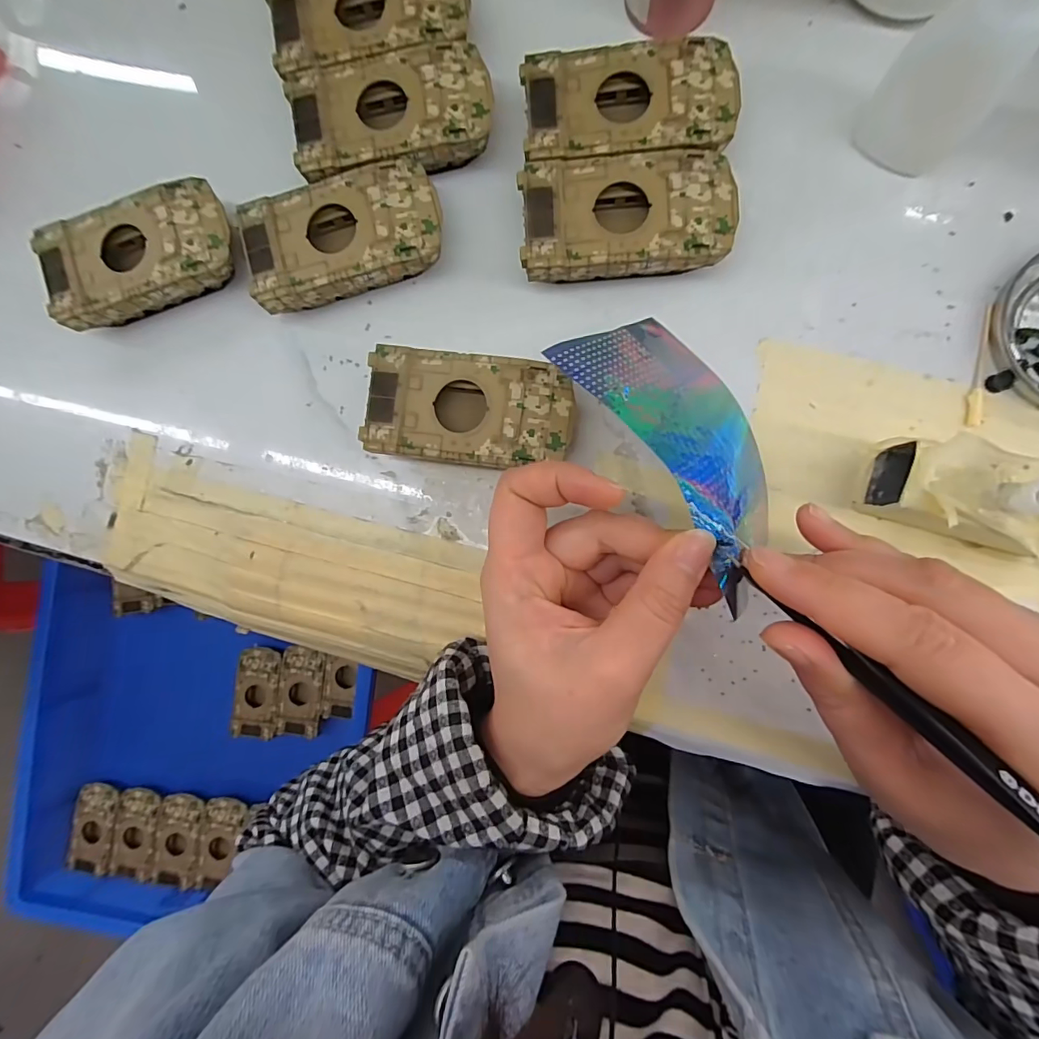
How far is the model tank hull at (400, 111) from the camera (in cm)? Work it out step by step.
Edges: (294, 128), (493, 100)
True span ≈ 10.1 cm
Span in the image = √((493 − 294)² + (128 − 100)²) = 201 px
Focal length ≈ 480 px
Depth = focal length × true span ÷ span in the image = 480 × 10.1 ÷ 201 = 24.1 cm
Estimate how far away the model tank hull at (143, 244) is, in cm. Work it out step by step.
Edges: (45, 288), (228, 220)
True span ≈ 10.1 cm
Span in the image = √((228 − 45)² + (288 − 220)²) = 195 px
Depth = focal length × true span ÷ span in the image = 480 × 10.1 ÷ 195 = 24.9 cm
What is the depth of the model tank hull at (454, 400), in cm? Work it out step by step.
Edges: (367, 396), (577, 420)
True span ≈ 10.3 cm
Span in the image = √((577 − 367)² + (420 − 396)²) = 211 px
Depth = focal length × true span ÷ span in the image = 480 × 10.3 ÷ 211 = 23.4 cm
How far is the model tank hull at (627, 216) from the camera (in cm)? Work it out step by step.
Edges: (523, 224), (738, 207)
True span ≈ 10.3 cm
Span in the image = √((738 − 523)² + (224 − 207)²) = 216 px
Depth = focal length × true span ÷ span in the image = 480 × 10.3 ÷ 216 = 22.9 cm
